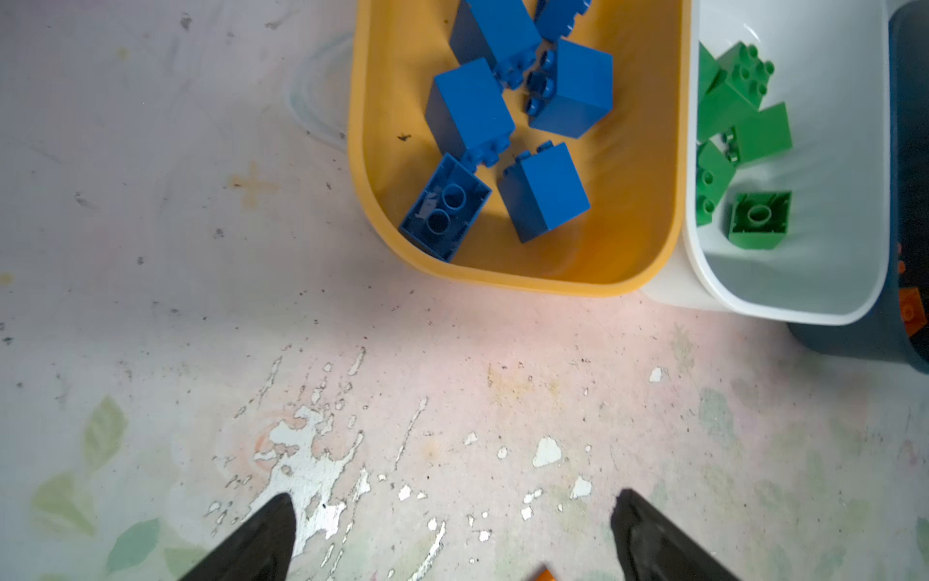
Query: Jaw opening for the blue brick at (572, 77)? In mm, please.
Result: It's about 52 mm across.
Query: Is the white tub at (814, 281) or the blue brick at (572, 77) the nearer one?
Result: The blue brick is closer to the camera.
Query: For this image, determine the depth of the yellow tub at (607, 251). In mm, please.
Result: 196 mm.
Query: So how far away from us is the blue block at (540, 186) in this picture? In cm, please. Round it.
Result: Roughly 18 cm from the viewpoint.
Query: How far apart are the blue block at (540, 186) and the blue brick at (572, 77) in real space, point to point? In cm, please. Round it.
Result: Straight line: 7 cm.
